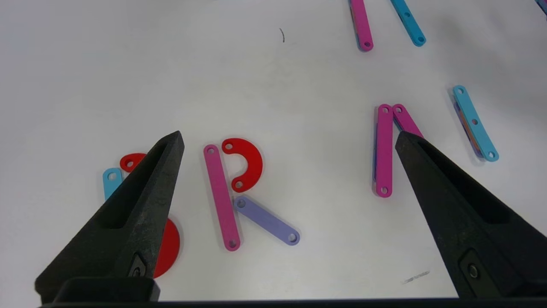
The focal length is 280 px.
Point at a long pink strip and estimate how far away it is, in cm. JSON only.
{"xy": [401, 114], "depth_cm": 38.0}
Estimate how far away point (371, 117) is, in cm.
38.5
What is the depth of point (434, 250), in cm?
33.3
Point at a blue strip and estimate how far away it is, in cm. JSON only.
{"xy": [489, 152], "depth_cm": 37.3}
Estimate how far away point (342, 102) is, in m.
0.389
